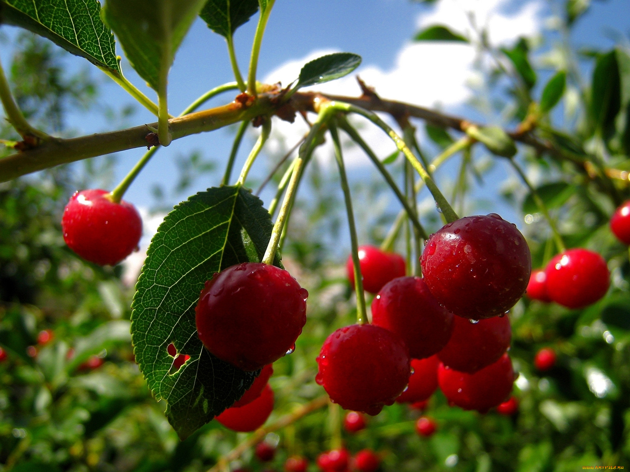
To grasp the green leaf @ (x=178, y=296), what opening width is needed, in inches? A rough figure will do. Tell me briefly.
That'd be about 1 inch.

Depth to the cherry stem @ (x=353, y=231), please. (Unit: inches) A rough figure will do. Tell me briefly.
About 5 inches from the camera.

